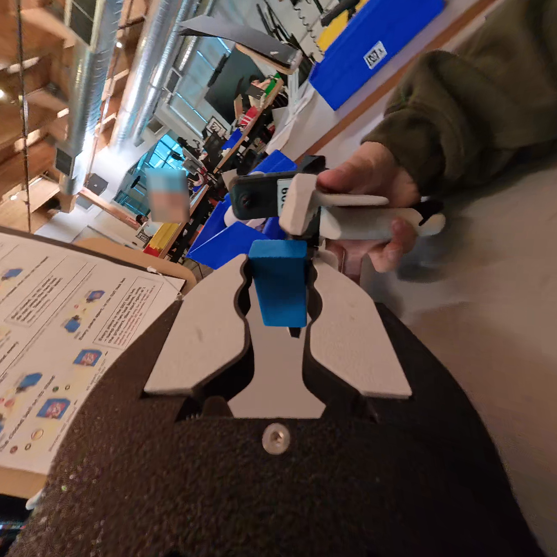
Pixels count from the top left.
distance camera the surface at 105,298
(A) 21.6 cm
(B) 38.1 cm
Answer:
B
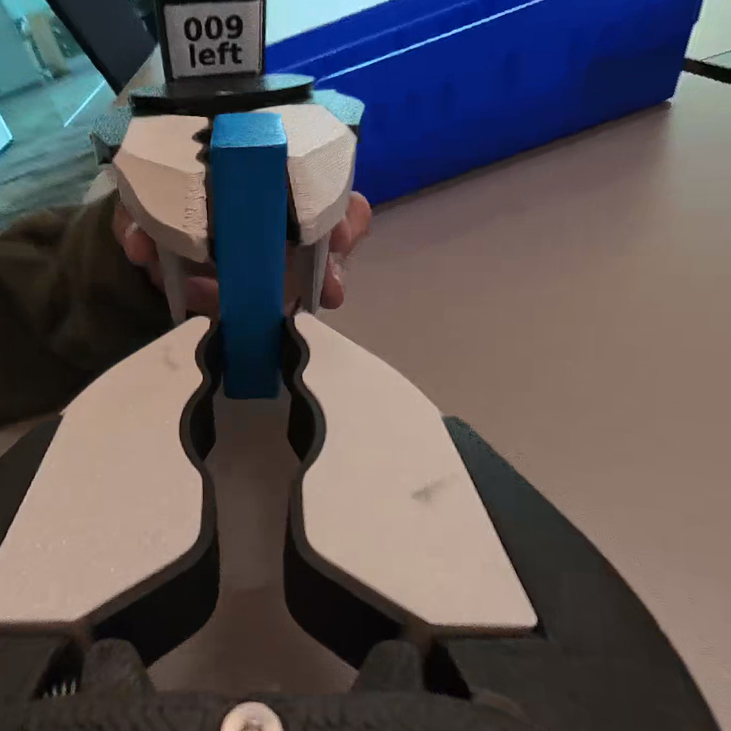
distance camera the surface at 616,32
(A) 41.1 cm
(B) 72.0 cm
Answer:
A
